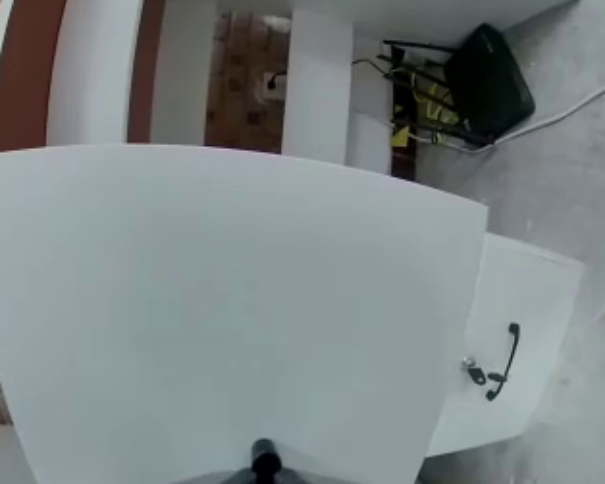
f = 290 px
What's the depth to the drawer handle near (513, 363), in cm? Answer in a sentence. The drawer handle near (513, 363) appears at a camera distance of 36.2cm.
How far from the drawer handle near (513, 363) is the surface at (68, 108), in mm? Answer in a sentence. The distance separating the surface at (68, 108) and the drawer handle near (513, 363) is roughly 621mm.
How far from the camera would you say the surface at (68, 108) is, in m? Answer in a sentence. The surface at (68, 108) is at a depth of 0.226m.
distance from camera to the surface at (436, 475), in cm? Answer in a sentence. From the viewpoint of this photo, the surface at (436, 475) is 57.0cm away.
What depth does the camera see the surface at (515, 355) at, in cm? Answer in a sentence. The range from the camera to the surface at (515, 355) is 36.2cm.
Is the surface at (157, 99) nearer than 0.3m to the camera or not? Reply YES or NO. NO.
